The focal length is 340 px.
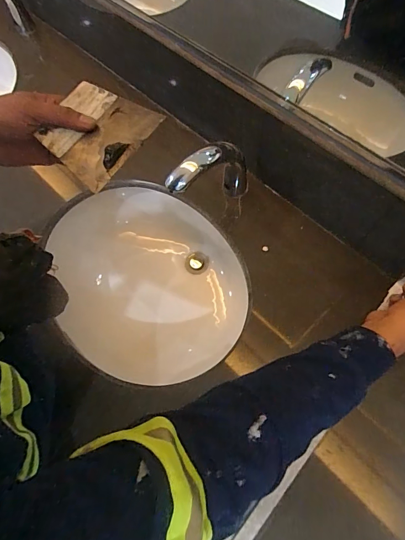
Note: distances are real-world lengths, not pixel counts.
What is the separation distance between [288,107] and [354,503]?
58.0 centimetres

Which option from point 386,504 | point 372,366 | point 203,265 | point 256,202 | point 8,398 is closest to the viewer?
point 8,398

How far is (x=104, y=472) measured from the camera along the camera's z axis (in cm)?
30.0

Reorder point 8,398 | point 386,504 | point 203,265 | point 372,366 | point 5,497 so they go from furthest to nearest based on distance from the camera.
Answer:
point 203,265 > point 386,504 > point 372,366 > point 8,398 > point 5,497

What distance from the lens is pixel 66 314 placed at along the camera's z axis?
74.9cm

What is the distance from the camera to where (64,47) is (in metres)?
0.95

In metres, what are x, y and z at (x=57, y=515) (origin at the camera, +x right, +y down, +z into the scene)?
(-0.097, 0.164, 0.272)

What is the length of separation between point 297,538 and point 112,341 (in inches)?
17.68

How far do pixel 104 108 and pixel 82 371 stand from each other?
405 millimetres

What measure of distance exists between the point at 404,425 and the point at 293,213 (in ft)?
1.32

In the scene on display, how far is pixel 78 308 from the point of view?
0.77 meters

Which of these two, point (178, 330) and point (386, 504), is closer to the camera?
point (386, 504)

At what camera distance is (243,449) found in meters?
0.31

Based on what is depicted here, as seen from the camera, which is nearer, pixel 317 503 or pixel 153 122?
pixel 153 122

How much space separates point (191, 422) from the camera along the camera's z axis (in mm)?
328

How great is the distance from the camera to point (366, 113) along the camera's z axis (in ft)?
2.75

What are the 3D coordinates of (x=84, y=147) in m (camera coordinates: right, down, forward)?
(-0.120, -0.131, 0.351)

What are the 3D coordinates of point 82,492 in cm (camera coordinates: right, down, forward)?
(-8.5, 15.9, 28.7)

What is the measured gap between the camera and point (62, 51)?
3.140 feet

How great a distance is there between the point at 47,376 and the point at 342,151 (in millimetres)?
533

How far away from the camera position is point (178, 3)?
107.6cm

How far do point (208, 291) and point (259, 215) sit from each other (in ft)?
0.75

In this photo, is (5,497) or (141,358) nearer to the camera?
(5,497)
